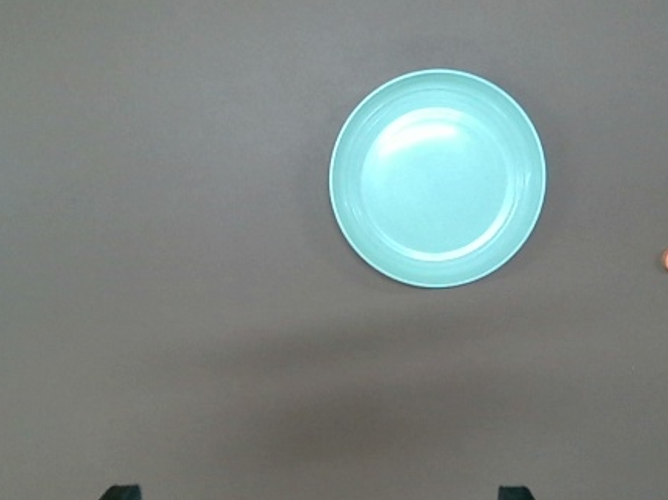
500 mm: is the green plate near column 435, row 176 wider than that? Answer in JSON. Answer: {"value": false}
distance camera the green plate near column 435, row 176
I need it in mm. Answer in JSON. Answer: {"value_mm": 568}
